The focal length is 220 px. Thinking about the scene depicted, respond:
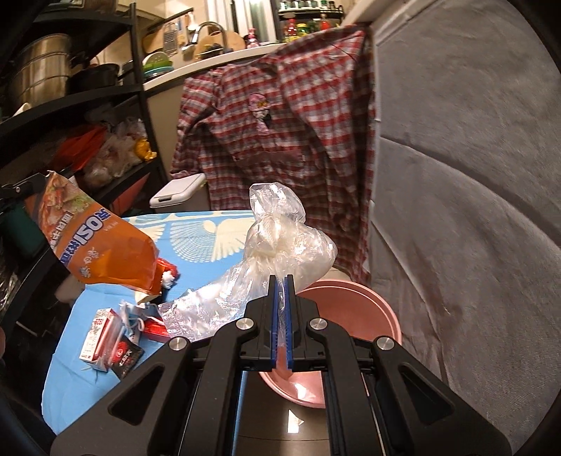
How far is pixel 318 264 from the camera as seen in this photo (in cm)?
13.3

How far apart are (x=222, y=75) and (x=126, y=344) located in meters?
0.867

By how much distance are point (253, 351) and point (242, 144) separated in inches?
31.17

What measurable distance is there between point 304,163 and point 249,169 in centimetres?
25.6

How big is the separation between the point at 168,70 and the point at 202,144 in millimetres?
750

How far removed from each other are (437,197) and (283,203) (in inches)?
7.55

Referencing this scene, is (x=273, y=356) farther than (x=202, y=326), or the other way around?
(x=202, y=326)

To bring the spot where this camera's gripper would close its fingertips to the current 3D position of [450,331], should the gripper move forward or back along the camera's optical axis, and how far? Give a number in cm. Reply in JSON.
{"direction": "forward", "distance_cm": 3.9}

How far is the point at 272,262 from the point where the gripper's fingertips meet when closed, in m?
0.018

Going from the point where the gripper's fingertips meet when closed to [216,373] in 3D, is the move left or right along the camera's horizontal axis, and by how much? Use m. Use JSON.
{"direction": "left", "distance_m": 0.020}

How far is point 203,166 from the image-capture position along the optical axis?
836 millimetres

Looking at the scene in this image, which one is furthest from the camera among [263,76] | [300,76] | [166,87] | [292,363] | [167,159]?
[167,159]

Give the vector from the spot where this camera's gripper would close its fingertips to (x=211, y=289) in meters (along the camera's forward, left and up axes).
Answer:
(0.001, 0.045, -0.001)

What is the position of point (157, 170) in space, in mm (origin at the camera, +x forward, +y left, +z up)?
(865, 575, 278)

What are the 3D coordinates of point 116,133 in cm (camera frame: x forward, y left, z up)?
(69.4, 74.3, 43.8)

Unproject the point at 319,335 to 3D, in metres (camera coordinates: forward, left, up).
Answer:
(0.071, -0.014, -0.039)

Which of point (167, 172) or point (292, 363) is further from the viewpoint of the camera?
point (167, 172)

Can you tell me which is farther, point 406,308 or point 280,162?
point 280,162

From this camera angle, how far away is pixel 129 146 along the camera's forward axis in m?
0.739

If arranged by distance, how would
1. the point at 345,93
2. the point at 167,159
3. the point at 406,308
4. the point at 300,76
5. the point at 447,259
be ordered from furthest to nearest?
the point at 167,159 → the point at 300,76 → the point at 345,93 → the point at 406,308 → the point at 447,259

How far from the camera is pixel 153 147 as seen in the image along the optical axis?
0.805 meters

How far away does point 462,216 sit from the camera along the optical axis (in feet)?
0.532

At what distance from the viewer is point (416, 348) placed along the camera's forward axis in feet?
0.792

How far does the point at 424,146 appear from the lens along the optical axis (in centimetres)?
22.5

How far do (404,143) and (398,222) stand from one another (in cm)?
13.4

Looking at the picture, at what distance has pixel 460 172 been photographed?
0.514 feet

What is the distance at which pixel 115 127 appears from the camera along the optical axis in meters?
0.696
